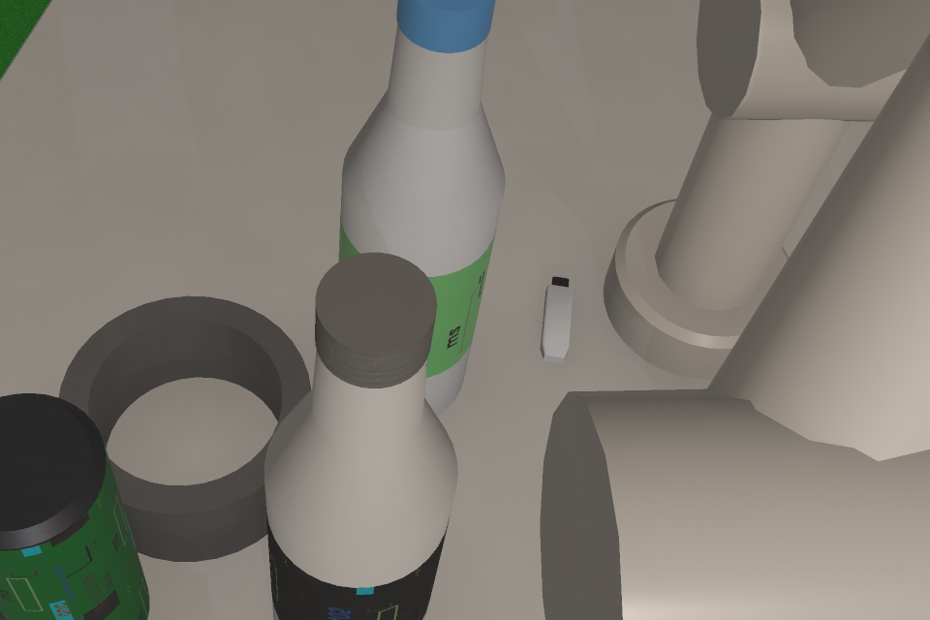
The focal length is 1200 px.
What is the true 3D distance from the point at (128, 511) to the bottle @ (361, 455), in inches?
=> about 6.5 inches
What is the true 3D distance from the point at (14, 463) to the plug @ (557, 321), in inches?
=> about 10.9 inches
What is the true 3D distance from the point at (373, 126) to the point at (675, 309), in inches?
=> about 7.7 inches
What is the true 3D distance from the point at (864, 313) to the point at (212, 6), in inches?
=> about 21.0 inches
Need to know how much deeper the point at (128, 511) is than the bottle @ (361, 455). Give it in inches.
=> about 5.0 inches
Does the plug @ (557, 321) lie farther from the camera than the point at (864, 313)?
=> yep
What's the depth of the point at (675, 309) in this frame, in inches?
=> about 21.6 inches
